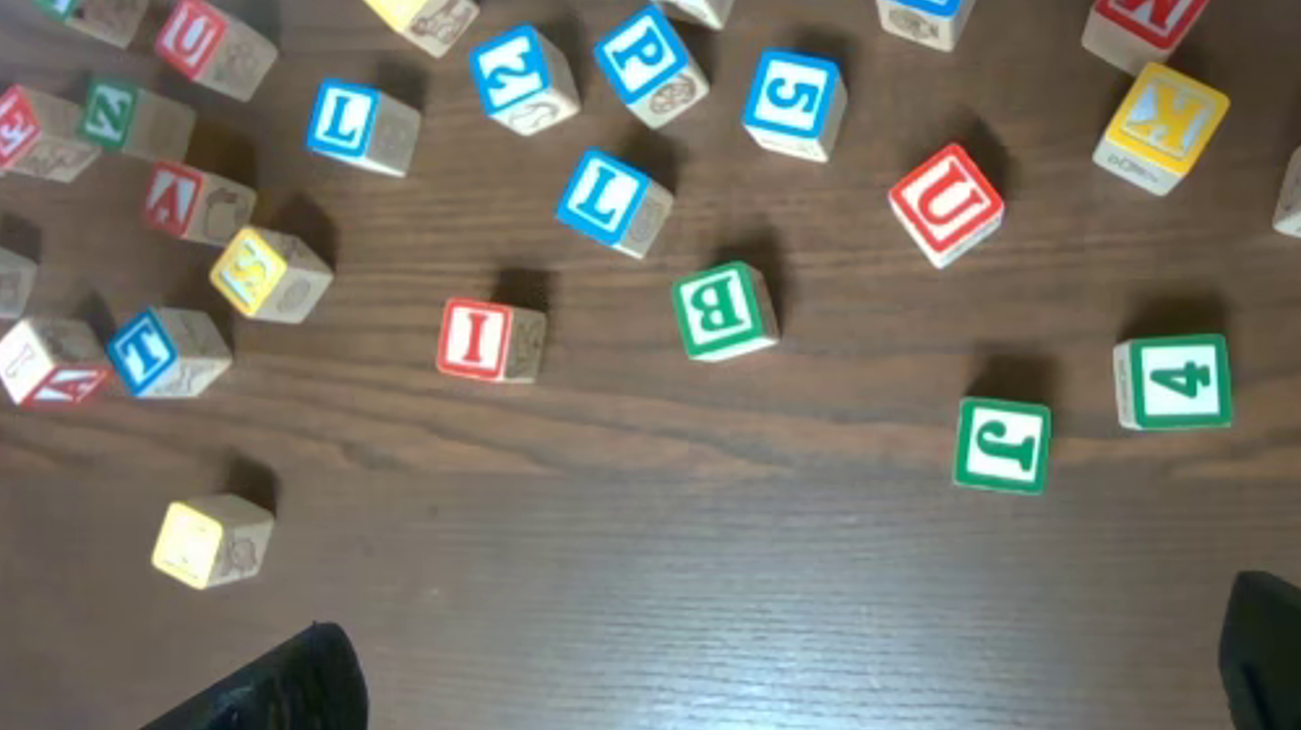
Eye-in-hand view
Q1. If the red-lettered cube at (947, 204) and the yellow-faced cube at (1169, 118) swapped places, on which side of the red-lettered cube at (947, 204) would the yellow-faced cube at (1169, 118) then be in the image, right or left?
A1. Left

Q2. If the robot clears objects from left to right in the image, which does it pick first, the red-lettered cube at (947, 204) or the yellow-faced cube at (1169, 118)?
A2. The red-lettered cube

